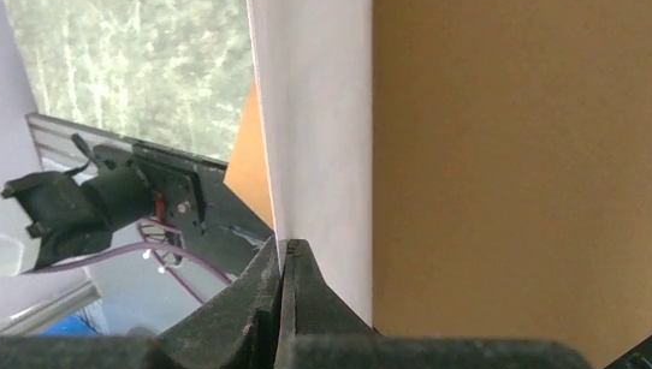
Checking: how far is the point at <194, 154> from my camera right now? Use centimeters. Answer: I'd estimate 50.9 centimeters.
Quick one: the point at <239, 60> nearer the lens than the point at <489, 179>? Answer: Nope
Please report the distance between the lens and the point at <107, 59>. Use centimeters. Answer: Approximately 54.6 centimeters.
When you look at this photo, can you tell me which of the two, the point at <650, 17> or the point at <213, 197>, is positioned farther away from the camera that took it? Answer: That would be the point at <213, 197>.
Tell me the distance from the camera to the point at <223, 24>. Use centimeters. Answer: 41.2 centimeters or so.
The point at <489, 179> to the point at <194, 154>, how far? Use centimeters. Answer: 30.2 centimeters
